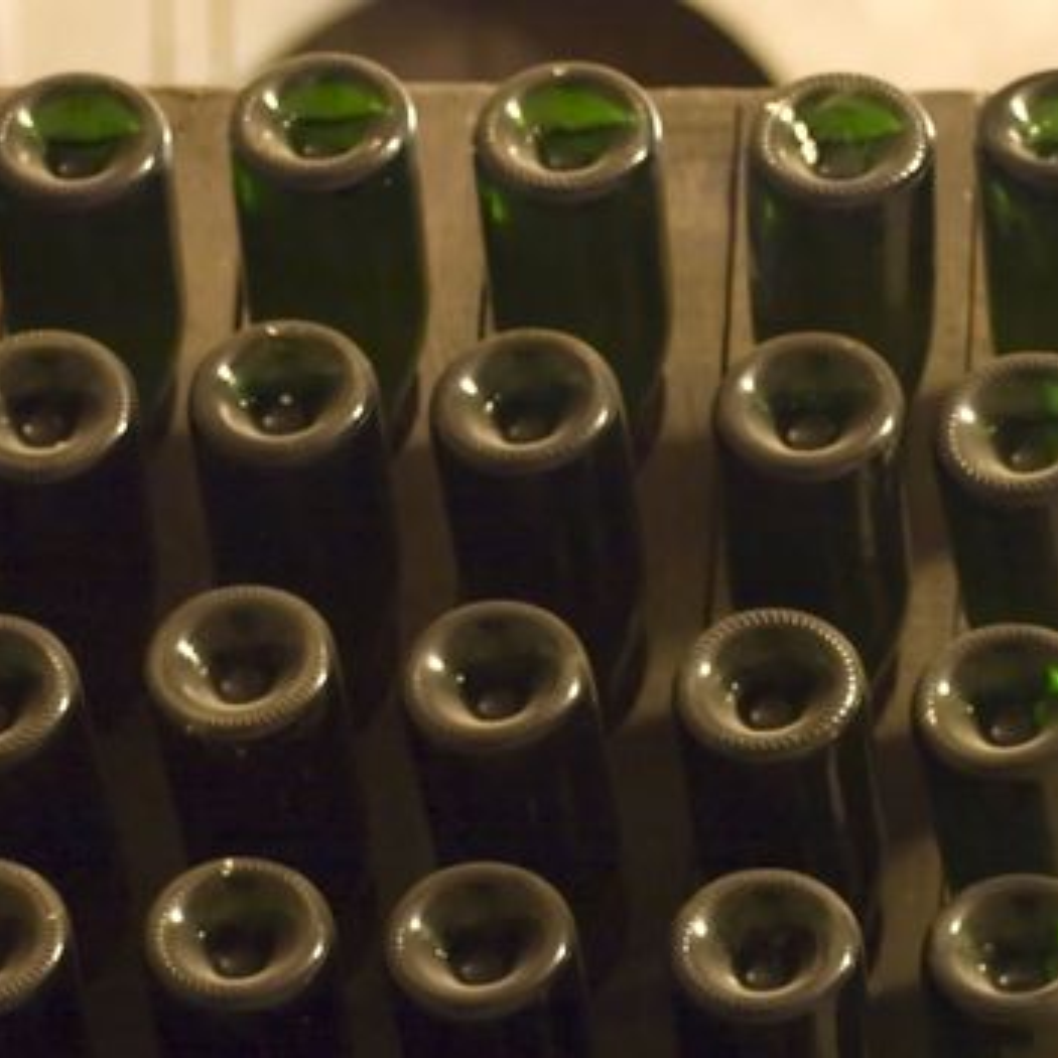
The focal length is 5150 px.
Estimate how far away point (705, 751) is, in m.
2.148
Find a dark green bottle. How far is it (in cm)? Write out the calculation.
Pixel: (337, 213)
Opposite edges: (297, 58), (394, 445)
Size in the image = sqrt((394 - 297)**2 + (445 - 58)**2) = 399 px
True size ~ 18.0 cm
Distance from the camera = focal length * true size / size in the image = 5150 * 18.0 / 399 = 232.3 cm
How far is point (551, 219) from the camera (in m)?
2.289
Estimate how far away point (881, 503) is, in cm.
222.5
